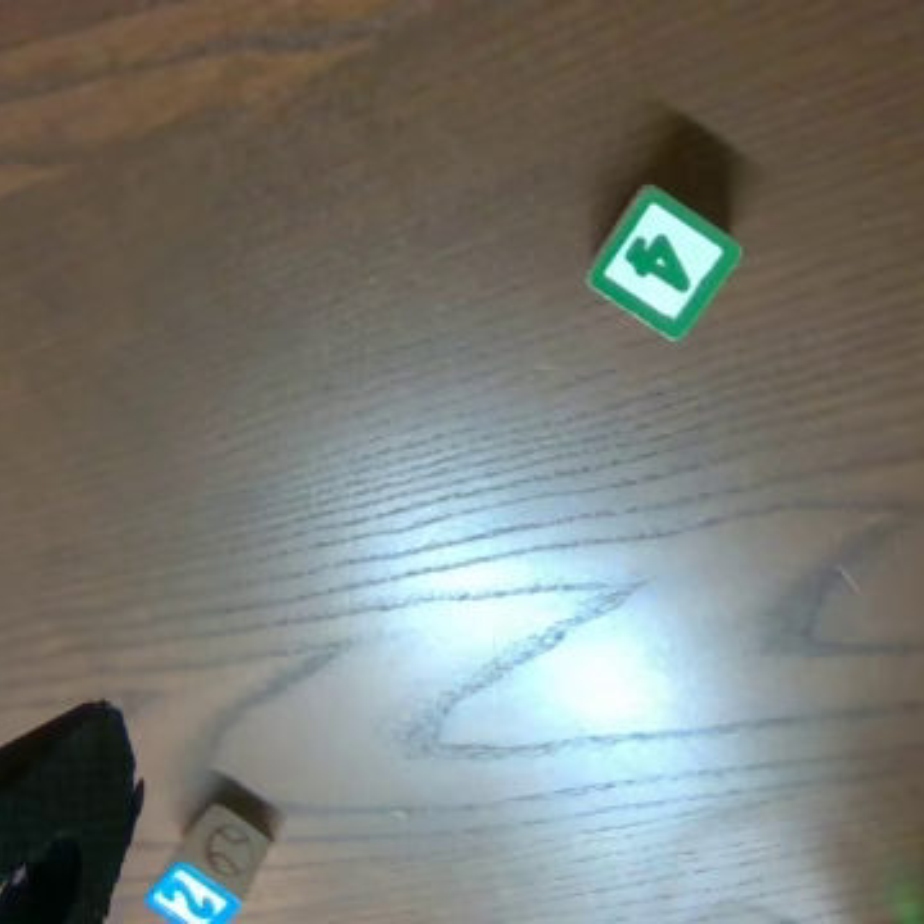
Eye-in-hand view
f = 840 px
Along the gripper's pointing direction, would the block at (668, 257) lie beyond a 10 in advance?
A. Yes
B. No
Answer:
B
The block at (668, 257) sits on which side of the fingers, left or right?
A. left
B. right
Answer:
B
